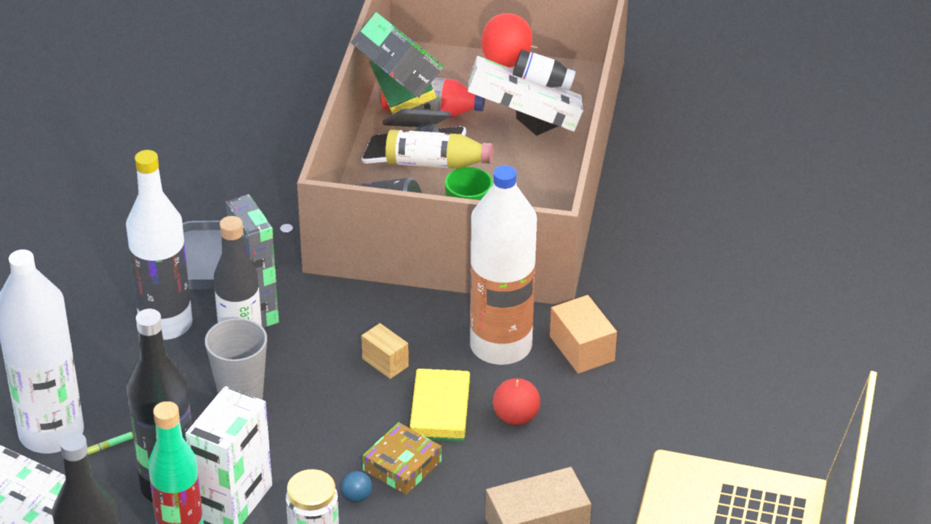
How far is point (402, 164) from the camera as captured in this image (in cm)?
320.8

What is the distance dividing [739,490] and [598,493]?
184 mm

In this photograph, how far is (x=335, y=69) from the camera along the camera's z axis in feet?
11.621

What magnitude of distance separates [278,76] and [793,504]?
1192 millimetres

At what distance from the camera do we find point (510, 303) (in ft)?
9.689

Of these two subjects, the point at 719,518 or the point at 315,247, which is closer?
the point at 719,518

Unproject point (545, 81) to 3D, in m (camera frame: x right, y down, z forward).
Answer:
(0.123, -0.276, 3.315)

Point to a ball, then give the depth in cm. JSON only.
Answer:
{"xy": [356, 486], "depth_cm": 280.9}

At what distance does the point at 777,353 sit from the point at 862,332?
134 mm

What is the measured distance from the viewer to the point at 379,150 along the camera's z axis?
3351 mm

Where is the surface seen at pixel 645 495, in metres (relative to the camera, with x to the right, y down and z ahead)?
(0.236, 0.306, 2.831)

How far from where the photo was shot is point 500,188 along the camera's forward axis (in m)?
2.856

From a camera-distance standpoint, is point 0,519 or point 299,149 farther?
point 299,149

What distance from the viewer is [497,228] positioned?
113.08 inches

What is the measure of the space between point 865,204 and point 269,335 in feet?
3.066

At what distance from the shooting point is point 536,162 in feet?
11.023

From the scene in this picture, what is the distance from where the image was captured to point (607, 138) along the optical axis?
340.5cm

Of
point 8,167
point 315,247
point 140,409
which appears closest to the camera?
point 140,409
